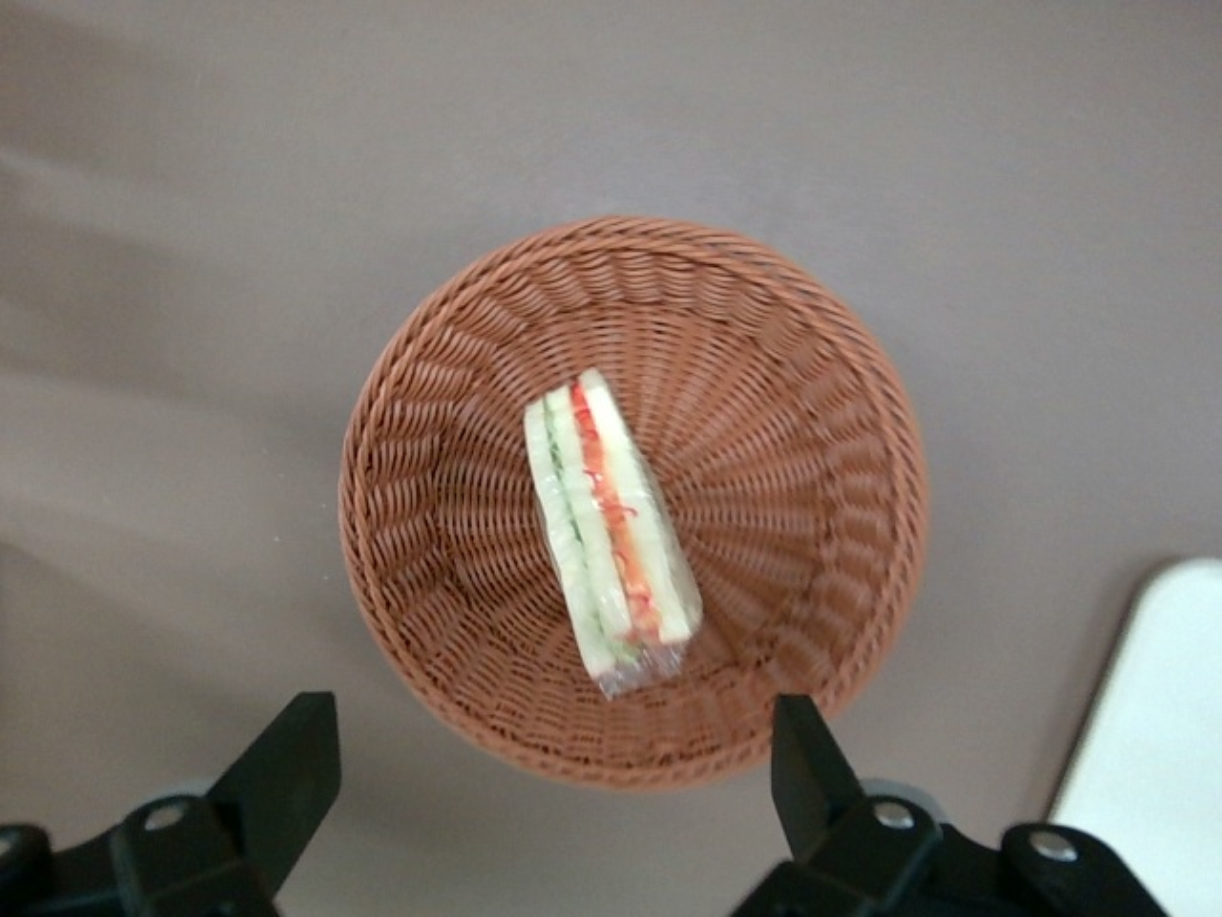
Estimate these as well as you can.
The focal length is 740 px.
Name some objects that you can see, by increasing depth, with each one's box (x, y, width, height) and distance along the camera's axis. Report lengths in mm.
1. wrapped sandwich: [525, 371, 178, 326], 311 mm
2. brown wicker basket: [340, 218, 586, 571], 400 mm
3. white rectangular board: [1050, 560, 172, 357], 440 mm

